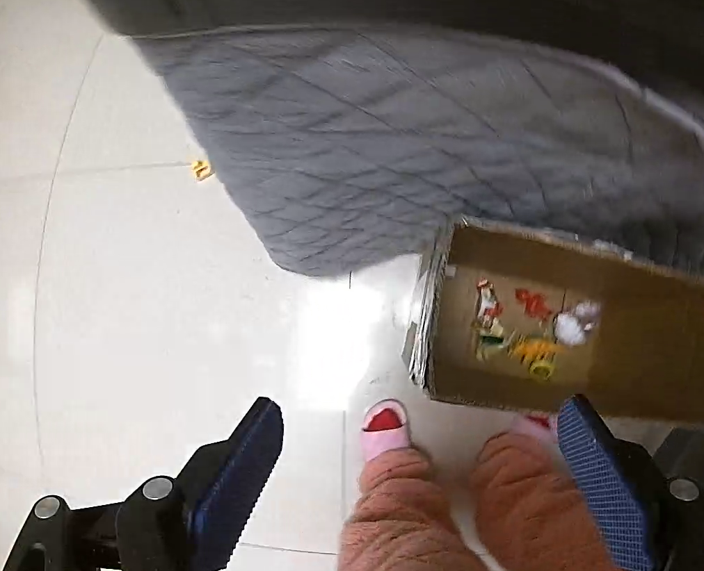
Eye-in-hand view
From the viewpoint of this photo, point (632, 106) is 181mm away.
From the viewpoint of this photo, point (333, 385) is 796mm away.
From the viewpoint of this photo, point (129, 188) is 853mm away.
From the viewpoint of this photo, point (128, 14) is 150mm away.
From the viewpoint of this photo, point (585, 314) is 741mm away.
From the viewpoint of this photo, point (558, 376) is 741mm away.
